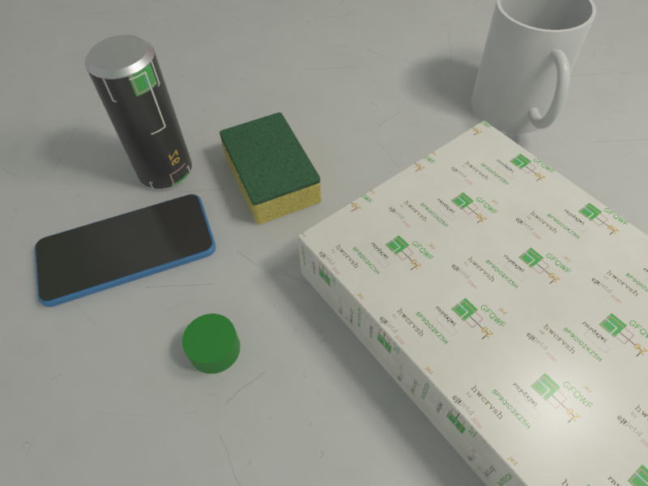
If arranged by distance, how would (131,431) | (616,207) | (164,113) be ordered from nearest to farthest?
(131,431) < (164,113) < (616,207)

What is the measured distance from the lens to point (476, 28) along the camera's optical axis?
0.632m

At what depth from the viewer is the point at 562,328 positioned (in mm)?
341

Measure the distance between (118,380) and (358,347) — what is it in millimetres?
181

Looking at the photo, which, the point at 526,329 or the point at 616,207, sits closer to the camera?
the point at 526,329

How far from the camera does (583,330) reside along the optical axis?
0.340m

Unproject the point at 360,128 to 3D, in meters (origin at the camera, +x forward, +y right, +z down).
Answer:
(0.536, 0.037, -0.119)

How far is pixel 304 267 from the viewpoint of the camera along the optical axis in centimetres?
41.8

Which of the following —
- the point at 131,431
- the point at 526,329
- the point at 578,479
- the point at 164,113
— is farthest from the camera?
the point at 164,113

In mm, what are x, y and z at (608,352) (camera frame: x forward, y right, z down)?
(330, 181, 70)

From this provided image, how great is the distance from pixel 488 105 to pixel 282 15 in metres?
0.301

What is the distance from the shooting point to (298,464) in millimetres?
349

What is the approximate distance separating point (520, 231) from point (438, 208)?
62 millimetres

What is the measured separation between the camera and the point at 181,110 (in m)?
0.560

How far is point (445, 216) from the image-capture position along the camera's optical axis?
39.7cm

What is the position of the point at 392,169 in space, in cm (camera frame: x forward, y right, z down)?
(50.2, 6.6, -7.1)

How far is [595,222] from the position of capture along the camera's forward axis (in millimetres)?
390

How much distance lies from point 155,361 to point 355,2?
1.697ft

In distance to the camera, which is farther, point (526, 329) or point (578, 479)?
point (526, 329)

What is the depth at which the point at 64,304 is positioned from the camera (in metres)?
0.426

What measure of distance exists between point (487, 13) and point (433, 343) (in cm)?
49.0

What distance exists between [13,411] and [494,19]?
0.507 m

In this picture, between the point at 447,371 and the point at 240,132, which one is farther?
the point at 240,132
